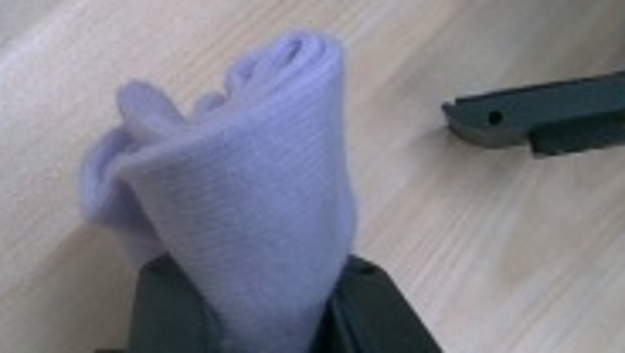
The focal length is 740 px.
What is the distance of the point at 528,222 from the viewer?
20.3 cm

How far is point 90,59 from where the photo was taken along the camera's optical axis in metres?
0.151

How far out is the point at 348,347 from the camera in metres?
0.086

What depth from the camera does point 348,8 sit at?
18.7cm

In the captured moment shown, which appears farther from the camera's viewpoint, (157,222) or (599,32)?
(599,32)

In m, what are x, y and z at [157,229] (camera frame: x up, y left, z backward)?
(-0.006, 0.019, -0.090)

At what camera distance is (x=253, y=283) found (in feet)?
0.292

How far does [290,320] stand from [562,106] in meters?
0.109

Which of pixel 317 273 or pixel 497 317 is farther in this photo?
pixel 497 317

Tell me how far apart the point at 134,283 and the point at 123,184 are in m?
0.057

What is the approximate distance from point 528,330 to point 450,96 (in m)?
0.063

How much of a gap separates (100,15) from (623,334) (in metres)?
0.161

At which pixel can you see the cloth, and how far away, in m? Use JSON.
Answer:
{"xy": [256, 222], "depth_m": 0.087}

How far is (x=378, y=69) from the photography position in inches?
7.40

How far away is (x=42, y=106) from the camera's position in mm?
143

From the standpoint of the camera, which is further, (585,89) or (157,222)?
(585,89)

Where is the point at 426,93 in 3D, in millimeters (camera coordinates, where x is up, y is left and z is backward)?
(20, -27, -194)

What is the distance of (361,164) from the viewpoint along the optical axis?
0.180 metres
